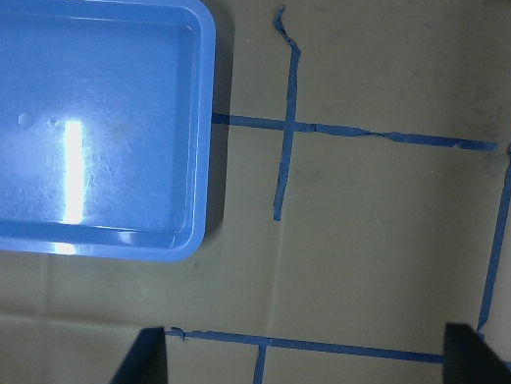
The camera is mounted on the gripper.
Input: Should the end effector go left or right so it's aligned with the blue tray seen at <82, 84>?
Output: left
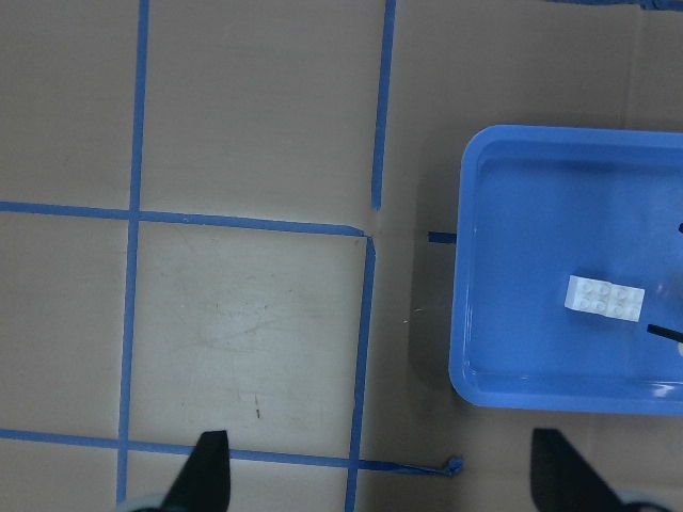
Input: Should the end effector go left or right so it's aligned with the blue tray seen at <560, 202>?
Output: right
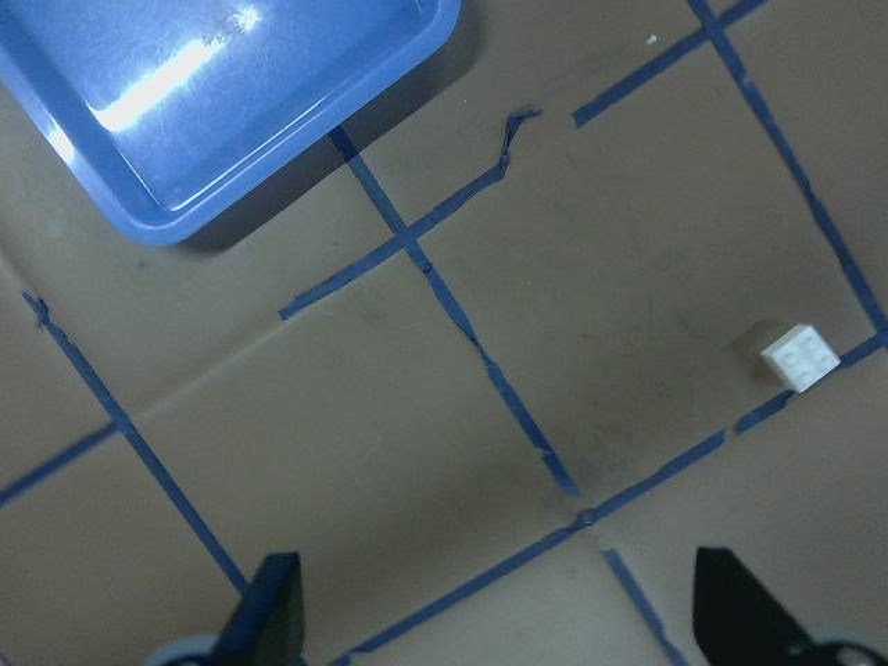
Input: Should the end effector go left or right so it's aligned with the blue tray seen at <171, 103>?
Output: left
